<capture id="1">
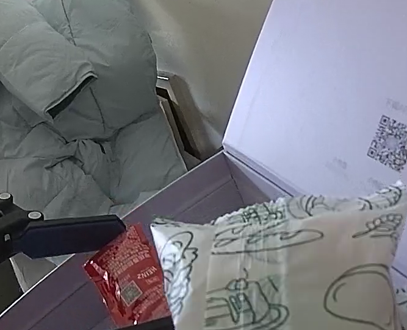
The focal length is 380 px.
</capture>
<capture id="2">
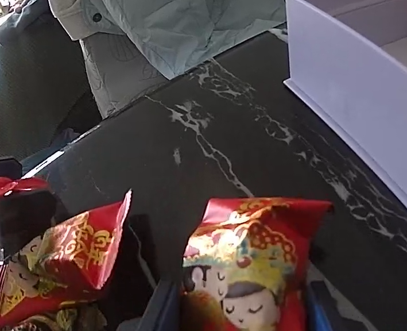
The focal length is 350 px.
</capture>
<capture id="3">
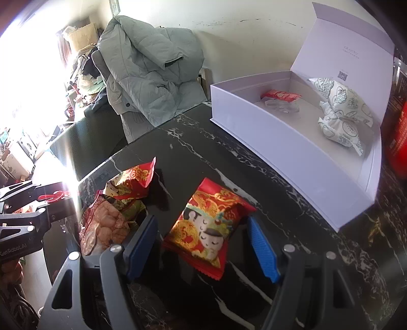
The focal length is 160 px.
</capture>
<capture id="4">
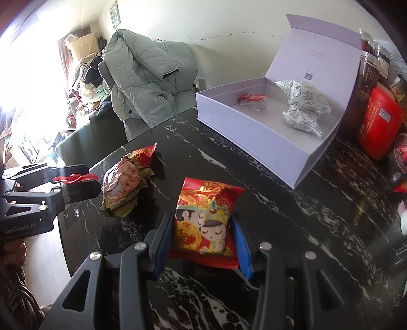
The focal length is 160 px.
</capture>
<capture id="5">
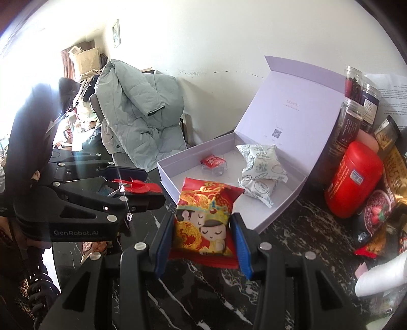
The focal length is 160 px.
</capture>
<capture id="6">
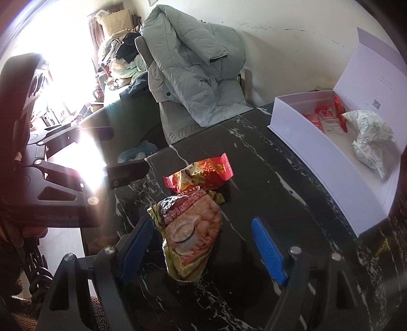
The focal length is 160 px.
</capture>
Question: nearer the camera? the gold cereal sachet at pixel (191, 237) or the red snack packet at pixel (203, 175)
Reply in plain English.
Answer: Looks like the gold cereal sachet.

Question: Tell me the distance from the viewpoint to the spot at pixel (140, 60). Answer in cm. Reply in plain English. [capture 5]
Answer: 102.8 cm.

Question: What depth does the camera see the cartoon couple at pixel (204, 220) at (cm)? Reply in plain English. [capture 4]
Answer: Roughly 10.6 cm from the viewpoint.

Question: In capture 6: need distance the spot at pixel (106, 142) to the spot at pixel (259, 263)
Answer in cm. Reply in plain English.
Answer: roughly 98.8 cm

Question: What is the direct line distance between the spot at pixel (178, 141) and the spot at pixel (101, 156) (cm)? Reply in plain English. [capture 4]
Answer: Somewhere around 87.6 cm.

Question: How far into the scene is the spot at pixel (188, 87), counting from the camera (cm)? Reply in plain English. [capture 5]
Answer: Somewhere near 78.5 cm.

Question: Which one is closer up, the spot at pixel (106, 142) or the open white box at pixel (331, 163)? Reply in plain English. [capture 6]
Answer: The open white box at pixel (331, 163) is closer to the camera.

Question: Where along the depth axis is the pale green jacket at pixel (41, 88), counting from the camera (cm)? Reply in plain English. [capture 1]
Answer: Approximately 62.0 cm.

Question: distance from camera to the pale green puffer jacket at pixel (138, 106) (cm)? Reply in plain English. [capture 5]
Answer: Its depth is about 68.3 cm.

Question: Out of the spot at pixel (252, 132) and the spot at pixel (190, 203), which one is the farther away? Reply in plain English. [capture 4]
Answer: The spot at pixel (252, 132) is further.

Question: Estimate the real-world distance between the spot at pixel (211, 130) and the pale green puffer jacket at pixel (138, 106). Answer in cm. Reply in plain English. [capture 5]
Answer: Roughly 40.8 cm in a straight line.

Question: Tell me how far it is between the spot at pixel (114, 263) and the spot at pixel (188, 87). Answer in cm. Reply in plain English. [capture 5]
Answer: 90.7 cm or so.

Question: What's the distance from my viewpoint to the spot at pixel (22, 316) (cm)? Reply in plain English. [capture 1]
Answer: About 20.5 cm from the camera.

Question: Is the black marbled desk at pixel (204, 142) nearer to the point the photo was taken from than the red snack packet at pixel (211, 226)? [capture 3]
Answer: no

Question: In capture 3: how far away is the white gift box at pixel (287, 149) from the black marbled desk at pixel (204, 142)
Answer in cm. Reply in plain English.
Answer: Close to 10.7 cm.

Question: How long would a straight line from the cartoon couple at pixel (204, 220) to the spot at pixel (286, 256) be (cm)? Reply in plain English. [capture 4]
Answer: About 6.0 cm, straight-line.

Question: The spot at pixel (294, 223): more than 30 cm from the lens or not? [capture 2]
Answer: no

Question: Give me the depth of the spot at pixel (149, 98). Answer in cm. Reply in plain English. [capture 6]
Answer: Roughly 77.7 cm from the viewpoint.

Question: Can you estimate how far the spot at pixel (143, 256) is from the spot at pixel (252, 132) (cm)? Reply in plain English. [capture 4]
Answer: They're about 18.9 cm apart.

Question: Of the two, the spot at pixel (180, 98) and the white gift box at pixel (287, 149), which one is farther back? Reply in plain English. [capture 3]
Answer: Farther: the spot at pixel (180, 98)

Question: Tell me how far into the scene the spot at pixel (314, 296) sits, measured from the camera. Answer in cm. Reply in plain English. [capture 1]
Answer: About 8.1 cm.

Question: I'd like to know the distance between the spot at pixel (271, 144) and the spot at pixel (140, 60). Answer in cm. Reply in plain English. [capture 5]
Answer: Around 137.7 cm, point to point.

